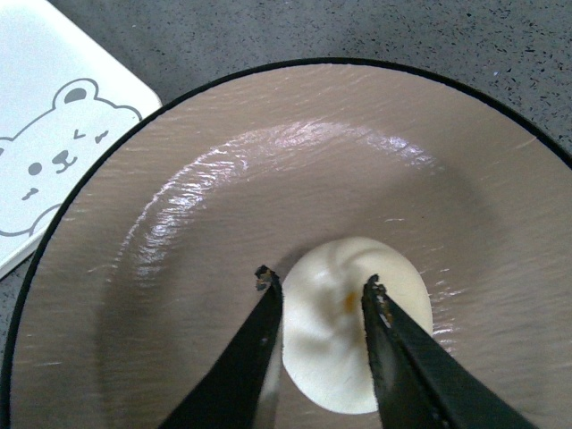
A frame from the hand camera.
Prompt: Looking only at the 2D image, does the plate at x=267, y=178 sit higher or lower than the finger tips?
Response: higher

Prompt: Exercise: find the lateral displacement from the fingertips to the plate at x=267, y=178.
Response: left by 0.7 in

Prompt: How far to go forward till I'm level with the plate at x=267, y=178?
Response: 3.3 in

